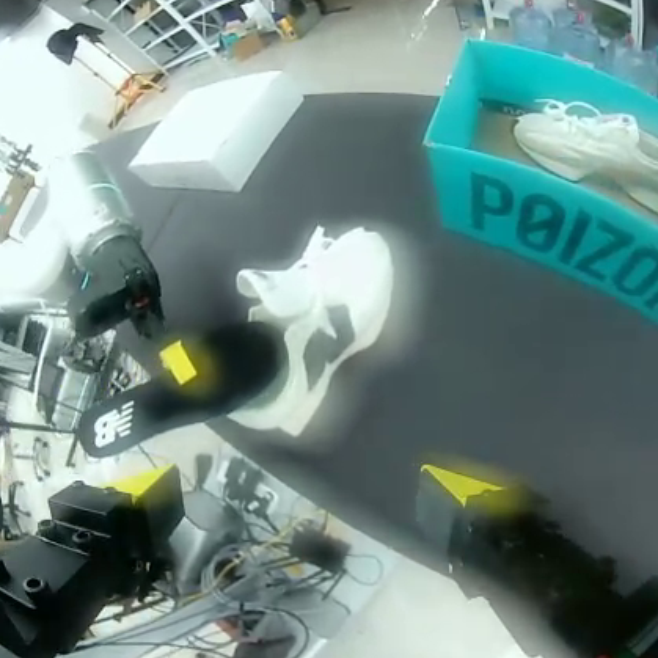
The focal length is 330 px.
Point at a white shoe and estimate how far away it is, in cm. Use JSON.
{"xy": [330, 300], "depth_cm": 36.7}
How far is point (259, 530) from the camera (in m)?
1.094
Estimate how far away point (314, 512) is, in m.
1.033
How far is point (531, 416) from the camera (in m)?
0.309
